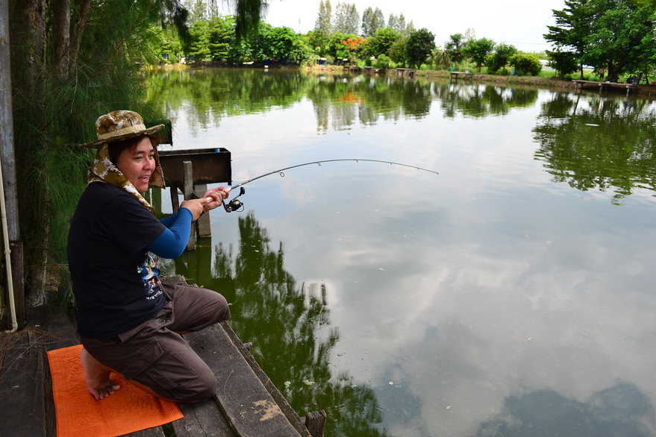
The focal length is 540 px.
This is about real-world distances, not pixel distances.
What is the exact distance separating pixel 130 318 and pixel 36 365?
621 millimetres

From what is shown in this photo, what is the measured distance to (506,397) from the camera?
132 inches

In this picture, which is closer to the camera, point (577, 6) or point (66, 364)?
point (66, 364)

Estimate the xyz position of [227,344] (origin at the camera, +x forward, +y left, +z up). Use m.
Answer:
(2.55, 0.47, -0.59)

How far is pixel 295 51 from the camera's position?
50.5 m

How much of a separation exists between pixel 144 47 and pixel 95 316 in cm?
318

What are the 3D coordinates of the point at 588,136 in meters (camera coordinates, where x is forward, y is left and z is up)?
(13.09, -6.27, 1.99)

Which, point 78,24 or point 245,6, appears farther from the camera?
point 245,6

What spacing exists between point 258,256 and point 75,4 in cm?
266

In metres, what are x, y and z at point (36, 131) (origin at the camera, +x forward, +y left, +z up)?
(3.16, 1.69, 0.50)

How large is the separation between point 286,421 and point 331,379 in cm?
146

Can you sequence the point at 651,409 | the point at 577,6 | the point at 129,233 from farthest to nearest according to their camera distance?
1. the point at 577,6
2. the point at 651,409
3. the point at 129,233

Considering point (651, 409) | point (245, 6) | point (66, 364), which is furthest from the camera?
point (245, 6)

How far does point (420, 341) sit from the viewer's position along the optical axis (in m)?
3.96

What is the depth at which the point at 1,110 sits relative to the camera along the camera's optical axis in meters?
2.47

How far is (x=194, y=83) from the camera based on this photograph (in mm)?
26188

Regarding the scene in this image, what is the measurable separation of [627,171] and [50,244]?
9.51m

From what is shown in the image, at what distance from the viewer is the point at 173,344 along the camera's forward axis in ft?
7.02

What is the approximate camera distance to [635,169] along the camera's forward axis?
32.2ft

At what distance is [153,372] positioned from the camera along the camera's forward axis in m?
2.08

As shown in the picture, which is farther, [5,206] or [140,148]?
[5,206]

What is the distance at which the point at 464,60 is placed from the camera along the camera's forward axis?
146 feet

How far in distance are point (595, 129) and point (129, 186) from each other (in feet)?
48.0
